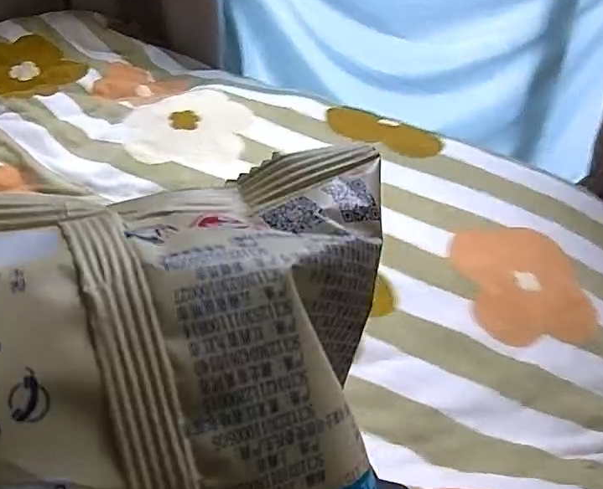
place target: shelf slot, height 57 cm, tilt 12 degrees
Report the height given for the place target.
The height given for the place target is 57 cm.
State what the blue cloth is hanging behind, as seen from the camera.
The patterned bedspread
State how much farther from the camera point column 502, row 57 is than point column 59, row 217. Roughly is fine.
114 centimeters
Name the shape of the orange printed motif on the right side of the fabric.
A flower with rounded petals
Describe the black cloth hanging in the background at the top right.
The hanging cloth at the top right is light blue, not black.
